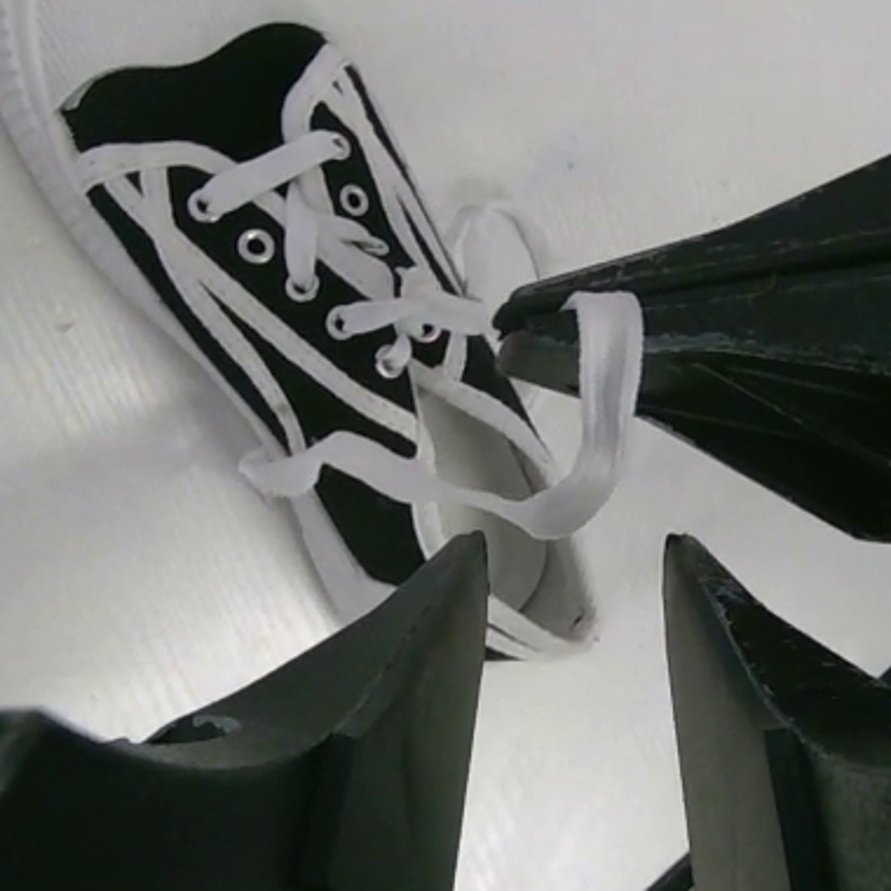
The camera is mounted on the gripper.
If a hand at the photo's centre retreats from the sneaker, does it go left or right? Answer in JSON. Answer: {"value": "right"}
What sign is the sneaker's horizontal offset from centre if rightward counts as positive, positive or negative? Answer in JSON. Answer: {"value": "negative"}
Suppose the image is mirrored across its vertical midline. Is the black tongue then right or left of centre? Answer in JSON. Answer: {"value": "right"}
